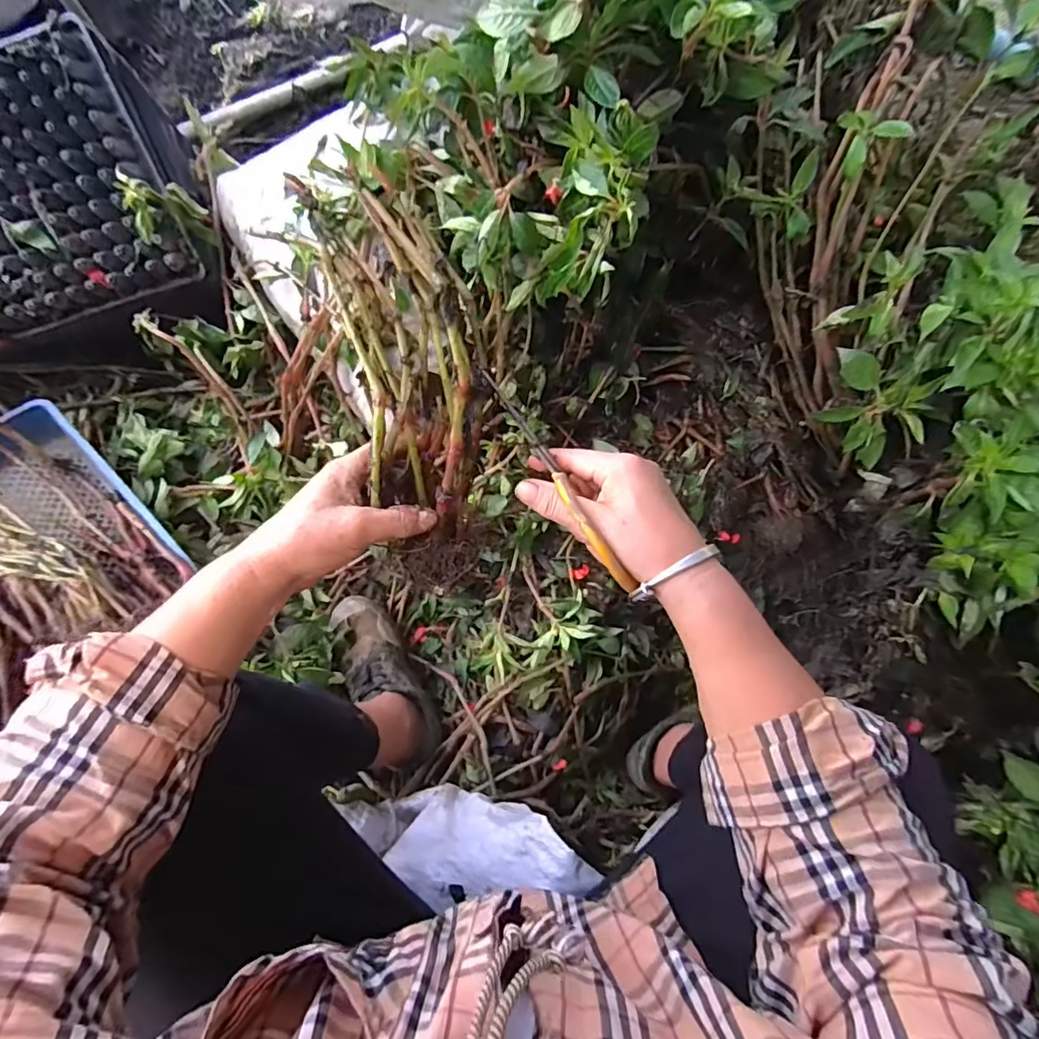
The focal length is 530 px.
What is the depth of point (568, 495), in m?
0.34
